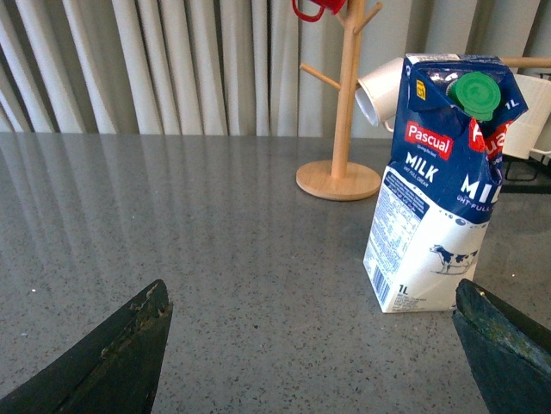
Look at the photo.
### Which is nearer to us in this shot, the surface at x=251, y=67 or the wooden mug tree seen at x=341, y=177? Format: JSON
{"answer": "wooden mug tree seen at x=341, y=177"}

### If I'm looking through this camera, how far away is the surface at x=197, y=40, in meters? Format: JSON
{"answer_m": 0.639}

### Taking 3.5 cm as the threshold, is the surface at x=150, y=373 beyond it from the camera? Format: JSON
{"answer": true}

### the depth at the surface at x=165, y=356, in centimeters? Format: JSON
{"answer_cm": 25.6}

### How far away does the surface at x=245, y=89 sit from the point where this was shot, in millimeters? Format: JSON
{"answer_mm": 693}

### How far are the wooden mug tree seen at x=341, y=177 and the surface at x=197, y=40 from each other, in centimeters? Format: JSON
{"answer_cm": 38.2}

